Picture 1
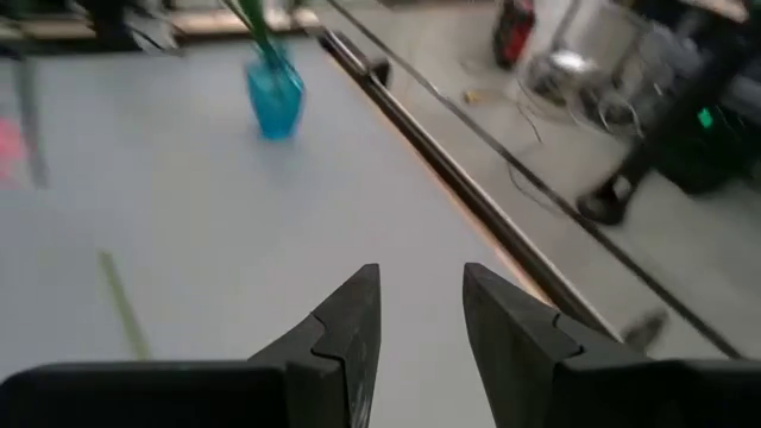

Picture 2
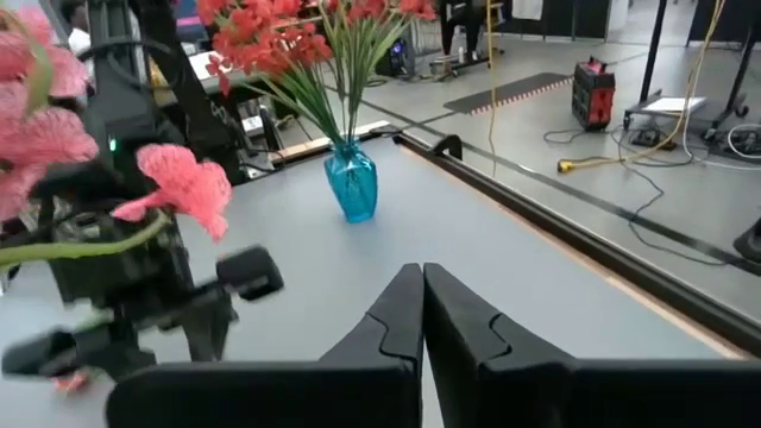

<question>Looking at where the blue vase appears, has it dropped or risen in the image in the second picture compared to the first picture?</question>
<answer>dropped</answer>
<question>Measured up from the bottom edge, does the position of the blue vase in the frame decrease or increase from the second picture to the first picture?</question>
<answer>increase</answer>
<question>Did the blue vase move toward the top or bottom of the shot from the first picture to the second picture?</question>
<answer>bottom</answer>
